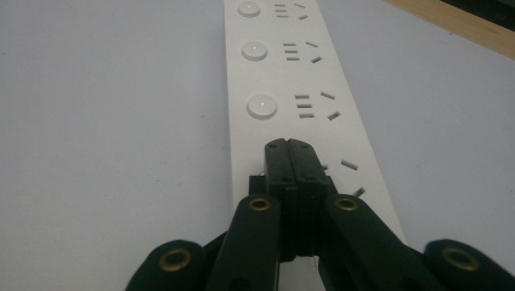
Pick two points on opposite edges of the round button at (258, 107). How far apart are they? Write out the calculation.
Actual size ≈ 1.3 cm
Edge pixels: (247, 107), (276, 107)
Apparent size = 276 − 247 = 29 px
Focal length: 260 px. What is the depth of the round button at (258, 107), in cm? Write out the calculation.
Depth = focal length × actual size ÷ apparent size = 260 × 1.3 ÷ 29 = 11.7 cm
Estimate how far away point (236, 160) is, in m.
0.098
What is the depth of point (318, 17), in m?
0.175
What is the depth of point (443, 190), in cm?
15.3
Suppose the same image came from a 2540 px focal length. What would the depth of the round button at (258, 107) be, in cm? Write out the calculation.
Depth = focal length × actual size ÷ apparent size = 2540 × 1.3 ÷ 29 = 113.9 cm
